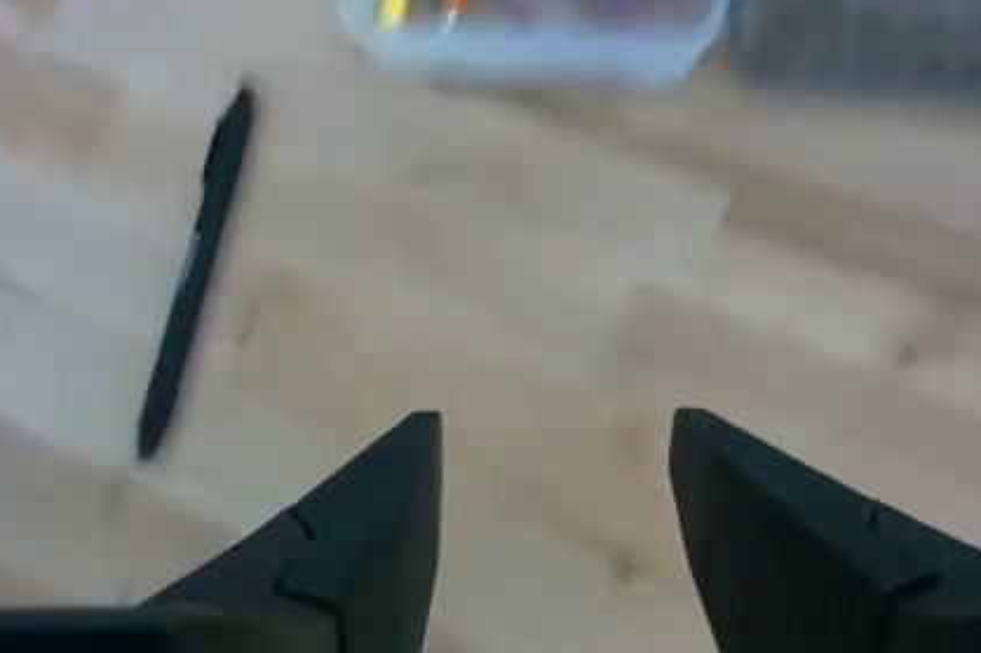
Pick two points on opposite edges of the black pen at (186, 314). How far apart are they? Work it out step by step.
True size ≈ 14.9 cm
Edges: (149, 459), (246, 81)
Size in the image = √((246 - 149)² + (459 - 81)²) = 390 px
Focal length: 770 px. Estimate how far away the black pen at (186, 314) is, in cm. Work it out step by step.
Distance from the camera = focal length · true size / size in the image = 770 · 14.9 / 390 = 29.4 cm
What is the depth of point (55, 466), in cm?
27.4
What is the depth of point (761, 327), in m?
0.267
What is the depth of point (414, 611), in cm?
8.6
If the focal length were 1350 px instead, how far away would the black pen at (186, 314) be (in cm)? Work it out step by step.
Distance from the camera = focal length · true size / size in the image = 1350 · 14.9 / 390 = 51.6 cm
